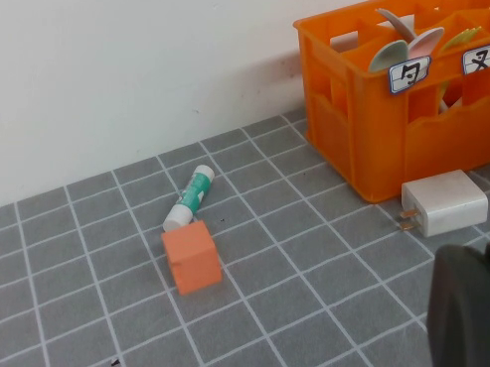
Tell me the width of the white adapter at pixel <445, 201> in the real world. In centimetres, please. 6.6
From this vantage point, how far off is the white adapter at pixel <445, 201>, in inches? 19.2
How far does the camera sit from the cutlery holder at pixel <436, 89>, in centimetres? 51.0
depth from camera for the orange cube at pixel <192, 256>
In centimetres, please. 45.9
